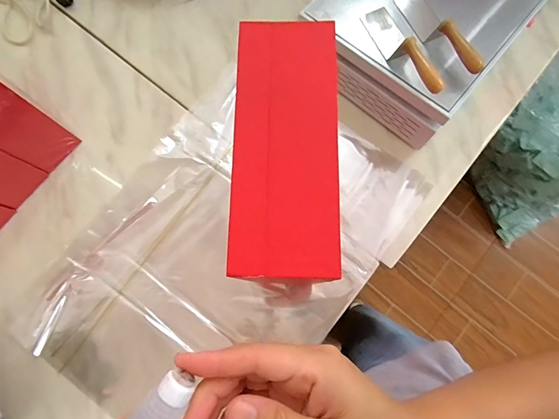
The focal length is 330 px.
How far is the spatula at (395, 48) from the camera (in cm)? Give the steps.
Edge pixels: (376, 9), (432, 93)
Physical size ≈ 16.2 cm
Size in pixels = sqrt((432 - 376)^2 + (93 - 9)^2) = 101 px
Depth = focal length * physical size / size in pixels = 330 * 16.2 / 101 = 52.9 cm
